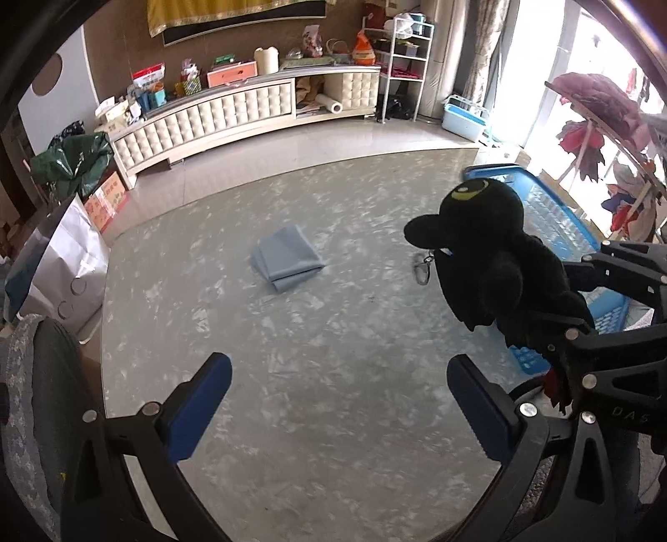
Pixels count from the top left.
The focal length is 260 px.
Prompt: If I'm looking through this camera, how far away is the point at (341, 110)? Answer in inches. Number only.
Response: 53.2

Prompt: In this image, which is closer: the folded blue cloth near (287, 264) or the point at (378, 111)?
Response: folded blue cloth near (287, 264)

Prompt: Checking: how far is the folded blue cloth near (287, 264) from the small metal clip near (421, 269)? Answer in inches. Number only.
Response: 6.8

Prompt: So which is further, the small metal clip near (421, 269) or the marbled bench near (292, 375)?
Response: small metal clip

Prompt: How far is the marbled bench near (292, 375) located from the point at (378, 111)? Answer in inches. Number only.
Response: 69.4

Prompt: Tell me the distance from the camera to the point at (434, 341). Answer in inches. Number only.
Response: 10.6

